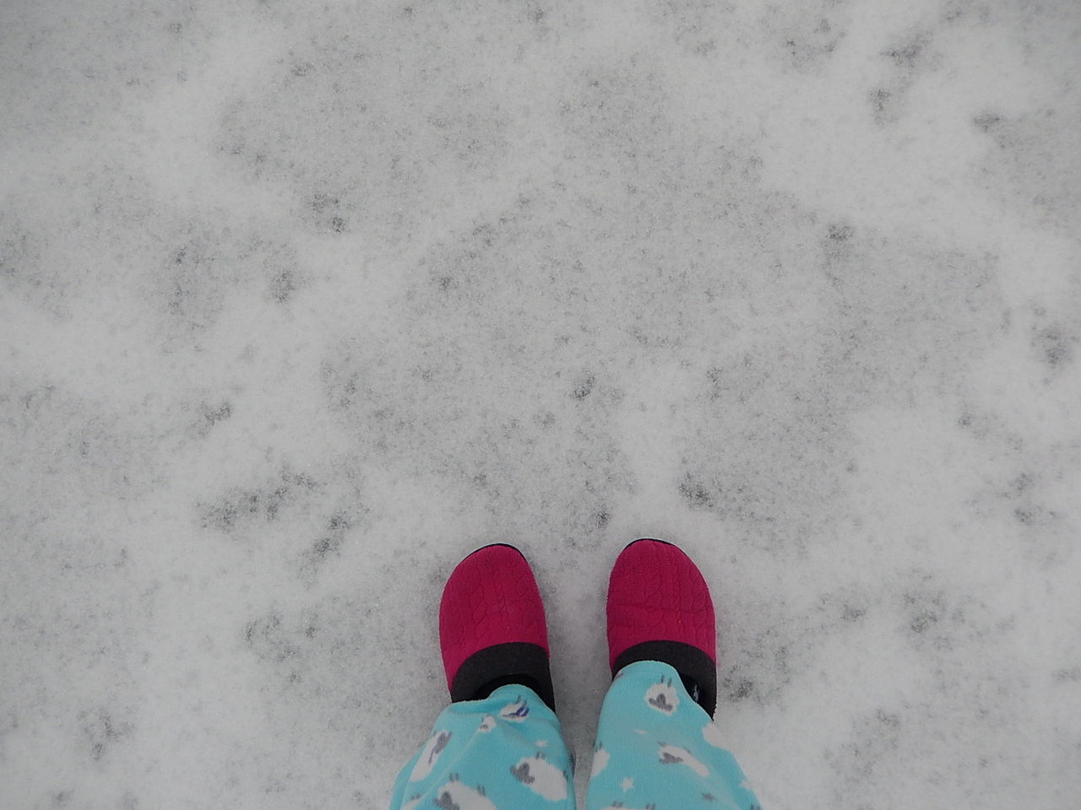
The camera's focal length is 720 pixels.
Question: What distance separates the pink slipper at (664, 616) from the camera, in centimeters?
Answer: 67.2 centimeters

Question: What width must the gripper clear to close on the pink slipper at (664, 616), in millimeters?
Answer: 102 millimeters

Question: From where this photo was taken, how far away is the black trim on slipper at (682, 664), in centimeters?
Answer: 66.4 centimeters

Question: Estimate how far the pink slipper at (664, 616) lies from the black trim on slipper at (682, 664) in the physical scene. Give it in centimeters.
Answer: 4.6 centimeters

